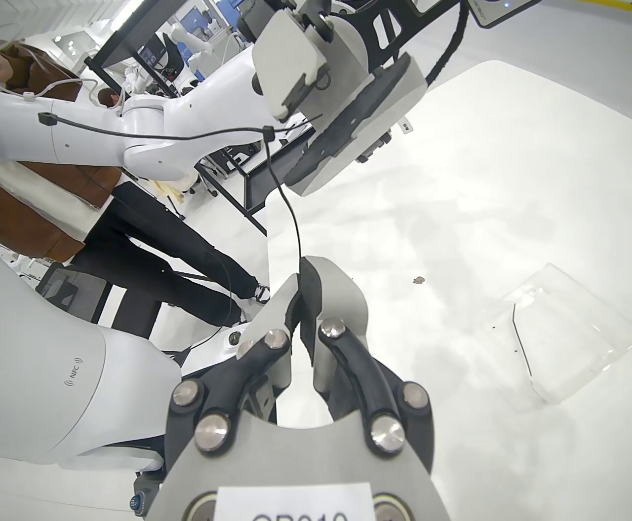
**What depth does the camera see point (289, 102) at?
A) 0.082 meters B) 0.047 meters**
A)

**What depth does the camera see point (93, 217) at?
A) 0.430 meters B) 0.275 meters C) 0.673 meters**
C)

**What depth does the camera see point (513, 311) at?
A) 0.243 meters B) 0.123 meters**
A)

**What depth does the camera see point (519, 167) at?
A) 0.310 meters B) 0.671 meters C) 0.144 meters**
A)

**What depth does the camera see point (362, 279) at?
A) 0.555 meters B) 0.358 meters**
B)

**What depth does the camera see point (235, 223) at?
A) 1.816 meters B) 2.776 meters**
A)

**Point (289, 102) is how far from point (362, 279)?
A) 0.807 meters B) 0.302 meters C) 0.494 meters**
B)

